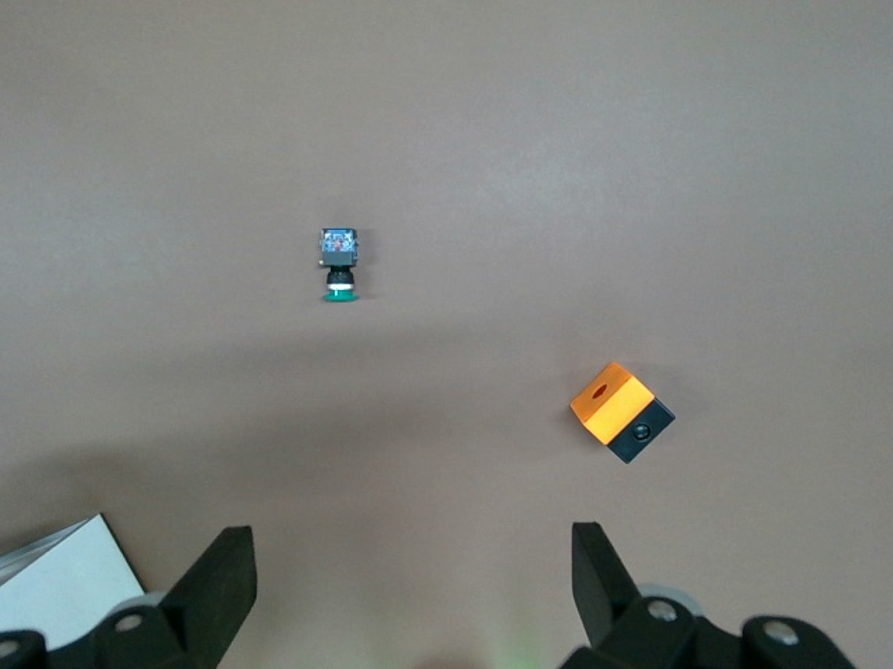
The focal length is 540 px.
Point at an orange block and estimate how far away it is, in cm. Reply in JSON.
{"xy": [616, 397], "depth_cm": 55.2}
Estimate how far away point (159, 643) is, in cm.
9.8
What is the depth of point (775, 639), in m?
0.094
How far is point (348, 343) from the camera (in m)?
0.622
